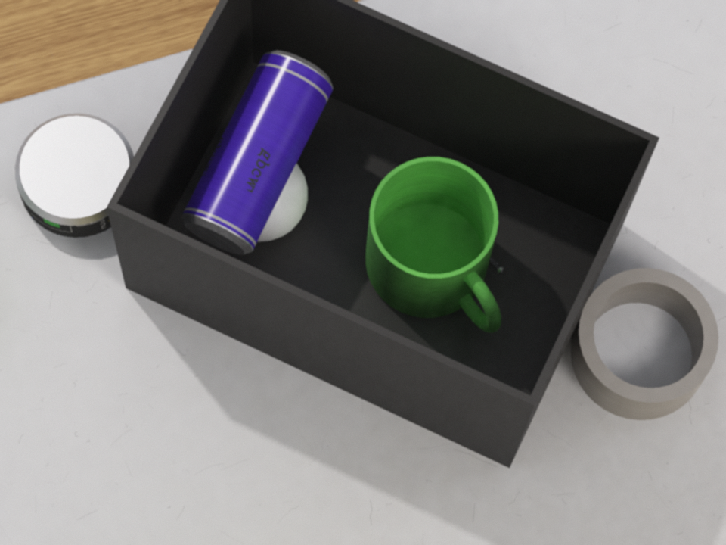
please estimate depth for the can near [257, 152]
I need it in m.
1.49 m

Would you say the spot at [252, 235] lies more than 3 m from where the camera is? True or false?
false

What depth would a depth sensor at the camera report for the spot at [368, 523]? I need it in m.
1.53 m

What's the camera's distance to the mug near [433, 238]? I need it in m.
1.59 m

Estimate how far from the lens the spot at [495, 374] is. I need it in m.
1.57 m

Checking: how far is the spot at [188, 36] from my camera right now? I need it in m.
2.63 m

